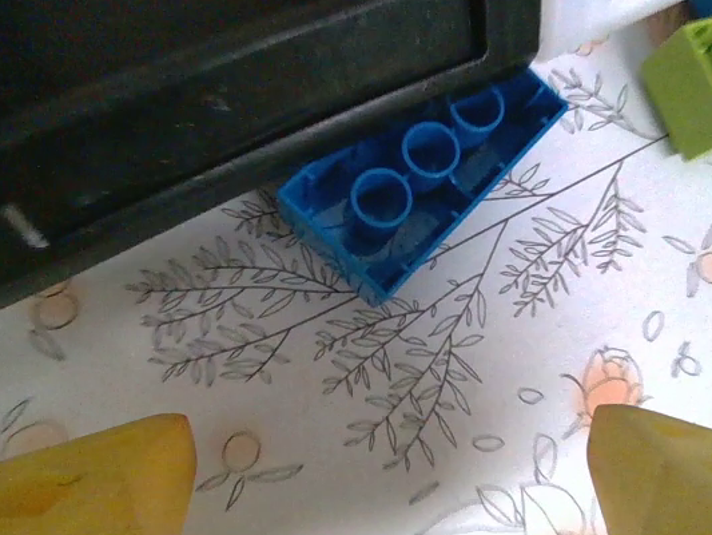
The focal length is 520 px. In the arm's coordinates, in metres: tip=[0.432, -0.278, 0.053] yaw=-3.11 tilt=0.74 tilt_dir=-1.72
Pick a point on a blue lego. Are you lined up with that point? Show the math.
Blue lego: at (378, 203)
Where the gripper would land if lowered vertically: (370, 426)
Offset right in the picture ≈ 0.000 m
Offset up in the picture ≈ 0.048 m
Picture right, in the arm's axes = (cos(yaw), sin(yaw)) = (cos(-3.11), sin(-3.11)) = (-1.000, -0.032)
Picture up, in the arm's axes = (-sin(yaw), cos(yaw)) = (0.032, -1.000)
Move = offset right × picture right + offset up × picture up = 0.000 × (-1.000, -0.032) + 0.048 × (0.032, -1.000) = (0.002, -0.048) m
New position = tip + move = (0.432, -0.278) + (0.002, -0.048) = (0.434, -0.326) m
Distance to move = √(0.002² + (-0.048)²) = 0.048 m
Lined up (within 0.02 m)? 0.048 ≥ 0.02, so no
